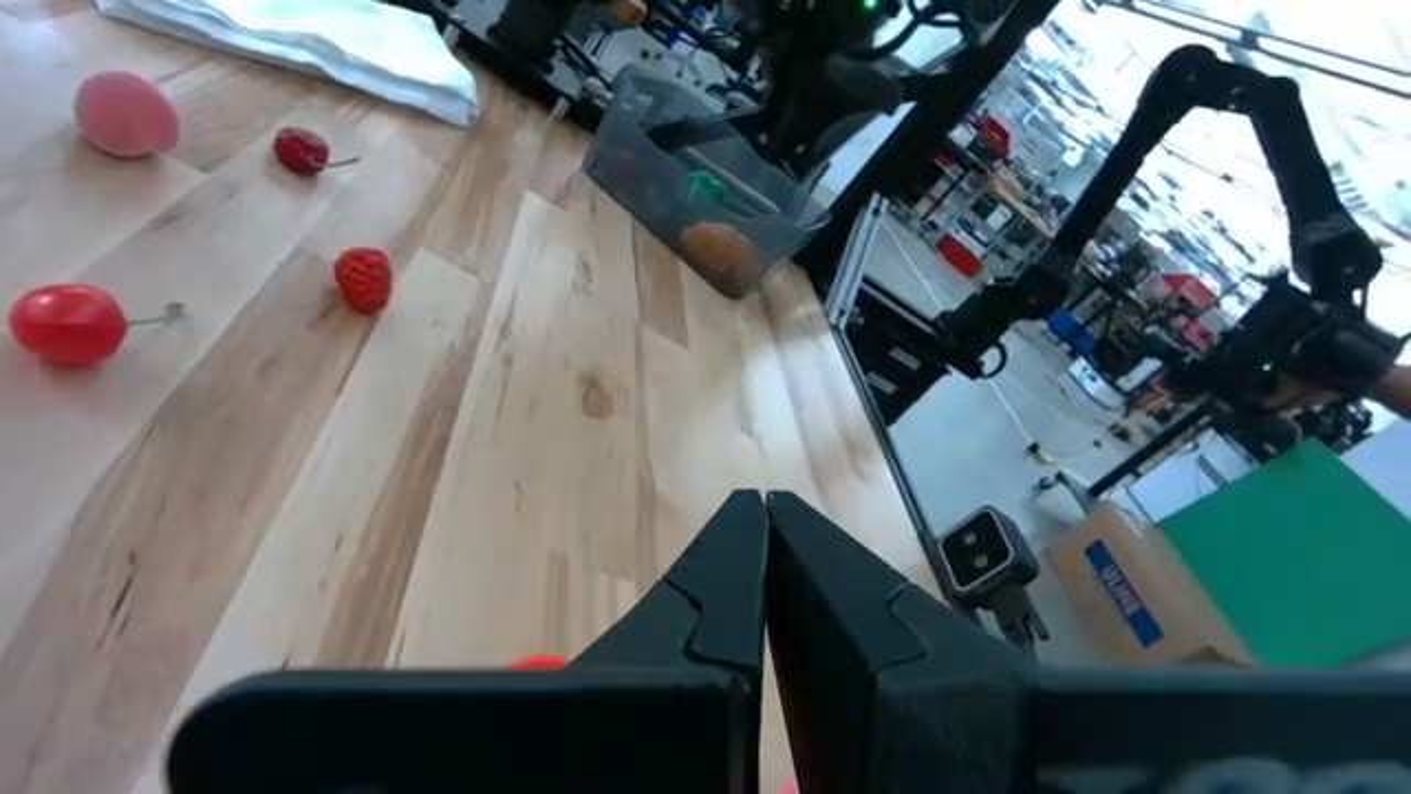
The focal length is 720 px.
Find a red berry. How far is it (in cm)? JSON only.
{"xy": [360, 265], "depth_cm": 30.3}
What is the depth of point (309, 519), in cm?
22.7
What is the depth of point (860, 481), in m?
0.500
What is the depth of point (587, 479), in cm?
32.5
